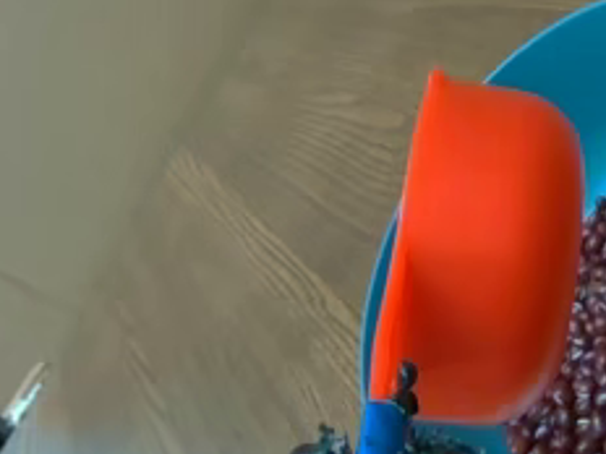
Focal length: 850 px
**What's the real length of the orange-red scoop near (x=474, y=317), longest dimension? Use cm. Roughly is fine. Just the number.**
6

